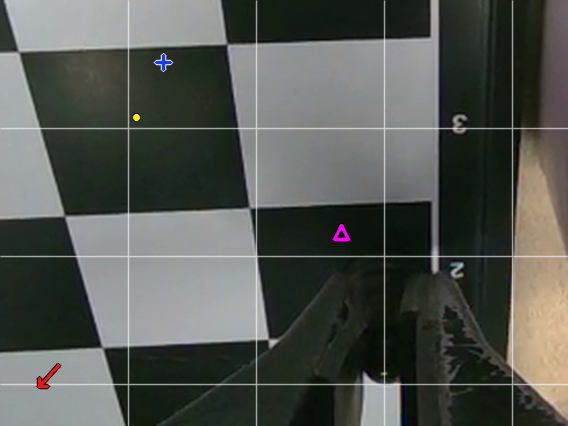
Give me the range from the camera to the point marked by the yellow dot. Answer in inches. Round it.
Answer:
It's about 6 inches away.
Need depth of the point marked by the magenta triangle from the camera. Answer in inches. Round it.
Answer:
Roughly 6 inches from the viewpoint.
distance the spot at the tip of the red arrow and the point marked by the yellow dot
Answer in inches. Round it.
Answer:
The distance is about 3 inches.
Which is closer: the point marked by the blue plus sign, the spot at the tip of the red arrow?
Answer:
The closer one is the point marked by the blue plus sign.
